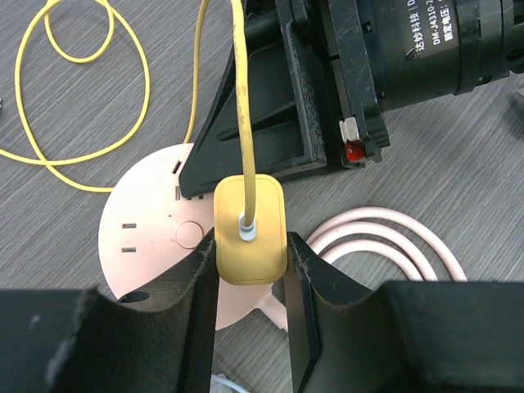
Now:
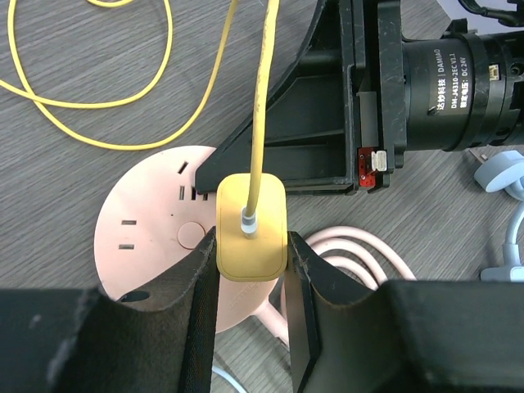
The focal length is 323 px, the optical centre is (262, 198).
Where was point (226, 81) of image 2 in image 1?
[210, 97]
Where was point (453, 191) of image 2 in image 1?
[503, 146]
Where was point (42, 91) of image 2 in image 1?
[54, 155]
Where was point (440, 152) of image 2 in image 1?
[476, 104]
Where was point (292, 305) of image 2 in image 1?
on the gripper
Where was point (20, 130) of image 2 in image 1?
[43, 195]
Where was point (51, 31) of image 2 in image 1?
[52, 100]
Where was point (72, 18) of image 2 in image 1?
[66, 83]
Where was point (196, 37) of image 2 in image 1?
[174, 62]
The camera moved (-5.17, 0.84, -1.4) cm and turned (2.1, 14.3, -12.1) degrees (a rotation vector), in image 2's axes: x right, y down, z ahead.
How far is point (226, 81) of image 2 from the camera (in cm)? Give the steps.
Match in image 1: (210, 97)
Lens distortion: small
Without the rotation = (210, 97) rotated by (-2.1, -14.3, 12.1) degrees = (147, 86)
Parallax in x = 147 − 226 = -79 px
Pixels from centre = 147 − 262 = -115 px
Depth = (focal length × move right − pixels from centre × move ahead) / parallax = (323 × (-5.17) − (-115) × (-1.4)) / (-79) = (-1669.91 − 161) / (-79) = -1830.91 / (-79) = 23.2 cm
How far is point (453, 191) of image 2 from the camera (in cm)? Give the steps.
Match in image 1: (503, 146)
Lens distortion: small
Without the rotation = (503, 146) rotated by (-2.1, -14.3, 12.1) degrees = (399, 201)
Parallax in x = 399 − 453 = -54 px
Pixels from centre = 399 − 262 = 137 px
Depth = (focal length × move right − pixels from centre × move ahead) / parallax = (323 × (-5.17) − 137 × (-1.4)) / (-54) = (-1669.91 − (-191.8)) / (-54) = -1478.11 / (-54) = 27.4 cm
